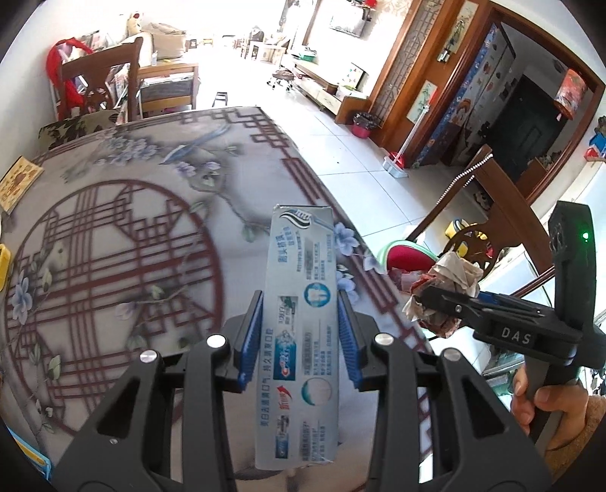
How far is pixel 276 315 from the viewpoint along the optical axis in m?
0.106

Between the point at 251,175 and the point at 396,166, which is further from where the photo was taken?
the point at 396,166

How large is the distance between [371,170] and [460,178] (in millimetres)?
1526

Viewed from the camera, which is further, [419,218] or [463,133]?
[463,133]

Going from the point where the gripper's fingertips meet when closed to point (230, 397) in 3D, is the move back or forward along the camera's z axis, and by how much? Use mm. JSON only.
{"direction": "forward", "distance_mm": 73}

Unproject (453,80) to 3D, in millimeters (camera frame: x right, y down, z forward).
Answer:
(1384, -1429, 1415)

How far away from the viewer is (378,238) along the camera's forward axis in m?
1.508

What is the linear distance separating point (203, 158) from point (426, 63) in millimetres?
2344

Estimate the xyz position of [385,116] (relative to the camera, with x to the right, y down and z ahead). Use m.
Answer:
(0.929, -1.335, 2.208)

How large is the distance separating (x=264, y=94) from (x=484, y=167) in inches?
110.66

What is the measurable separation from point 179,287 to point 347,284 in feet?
0.761

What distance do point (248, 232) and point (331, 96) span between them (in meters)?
2.647

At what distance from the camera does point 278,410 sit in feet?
0.272

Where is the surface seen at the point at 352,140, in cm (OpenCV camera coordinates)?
(54.0, -102.4, 227.1)

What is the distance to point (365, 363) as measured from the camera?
70 mm

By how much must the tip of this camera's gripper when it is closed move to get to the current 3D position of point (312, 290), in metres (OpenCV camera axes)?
(0.006, -0.008, -0.017)

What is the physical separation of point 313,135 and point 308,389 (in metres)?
2.292

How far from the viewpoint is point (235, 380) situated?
0.063 m

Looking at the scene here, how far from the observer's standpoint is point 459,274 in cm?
14.3

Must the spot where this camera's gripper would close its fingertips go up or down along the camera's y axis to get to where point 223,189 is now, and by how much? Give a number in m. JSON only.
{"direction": "up", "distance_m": 0.117}

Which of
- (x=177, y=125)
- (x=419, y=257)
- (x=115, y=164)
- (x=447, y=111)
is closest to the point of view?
(x=115, y=164)

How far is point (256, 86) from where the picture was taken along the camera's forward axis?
263.8 centimetres

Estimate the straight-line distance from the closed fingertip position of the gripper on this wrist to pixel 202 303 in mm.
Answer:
183

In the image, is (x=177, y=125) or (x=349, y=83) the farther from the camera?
(x=349, y=83)

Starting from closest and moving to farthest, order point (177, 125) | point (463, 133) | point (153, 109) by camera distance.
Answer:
1. point (177, 125)
2. point (153, 109)
3. point (463, 133)

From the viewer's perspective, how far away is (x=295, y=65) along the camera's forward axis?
2812mm

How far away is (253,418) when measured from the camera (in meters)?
0.195
